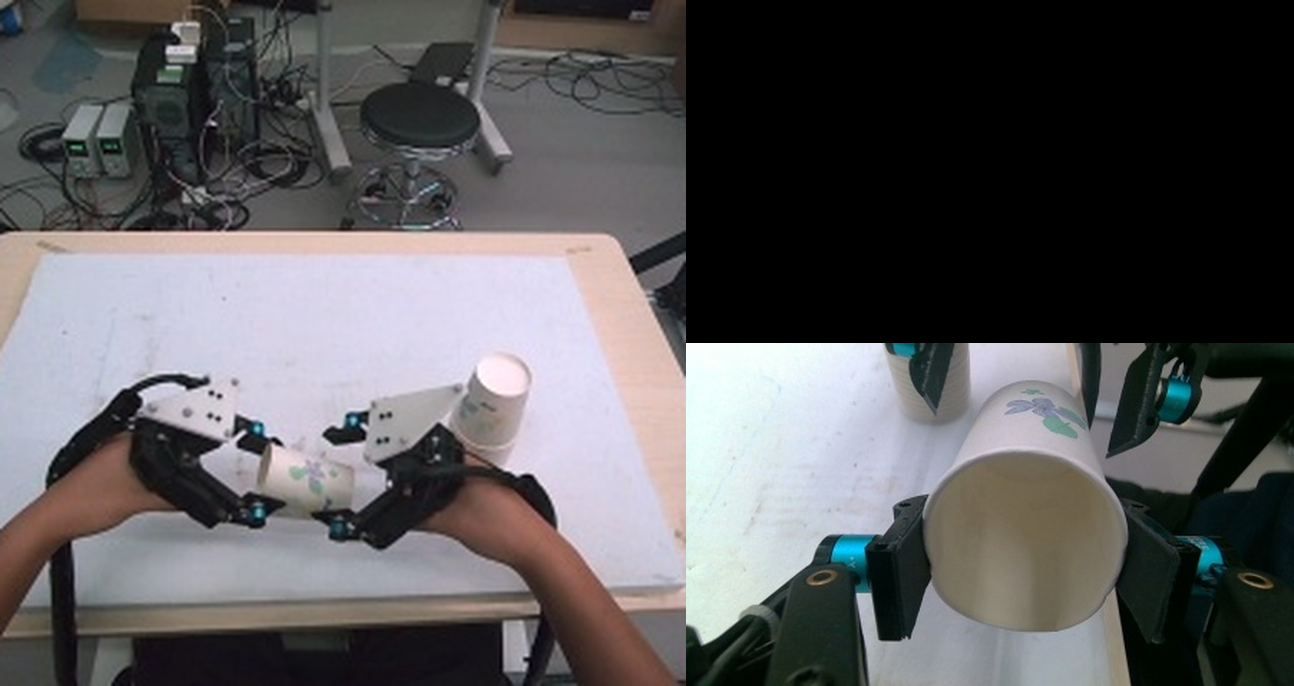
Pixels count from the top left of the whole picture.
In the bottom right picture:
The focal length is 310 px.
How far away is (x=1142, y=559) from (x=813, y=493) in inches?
9.91

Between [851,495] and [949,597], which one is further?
[851,495]

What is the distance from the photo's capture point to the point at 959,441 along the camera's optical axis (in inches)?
11.31

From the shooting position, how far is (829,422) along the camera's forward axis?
0.30m

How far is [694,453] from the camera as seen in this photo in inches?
10.64

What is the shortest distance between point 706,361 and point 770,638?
430 millimetres

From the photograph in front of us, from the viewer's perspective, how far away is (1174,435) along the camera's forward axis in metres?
1.01

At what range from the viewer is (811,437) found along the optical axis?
284mm

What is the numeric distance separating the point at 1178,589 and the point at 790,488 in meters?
0.28

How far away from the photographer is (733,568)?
0.22 m

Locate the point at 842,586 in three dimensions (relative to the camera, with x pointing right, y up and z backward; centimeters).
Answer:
(-3.2, -1.6, -6.7)

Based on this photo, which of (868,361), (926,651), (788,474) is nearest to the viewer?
(926,651)

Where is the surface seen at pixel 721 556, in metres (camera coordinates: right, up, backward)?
(-0.192, -0.030, -0.220)

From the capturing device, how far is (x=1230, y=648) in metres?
0.07

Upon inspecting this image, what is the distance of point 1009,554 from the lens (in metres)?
0.12

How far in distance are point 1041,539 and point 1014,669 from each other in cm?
10.7

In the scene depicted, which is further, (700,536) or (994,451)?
(700,536)
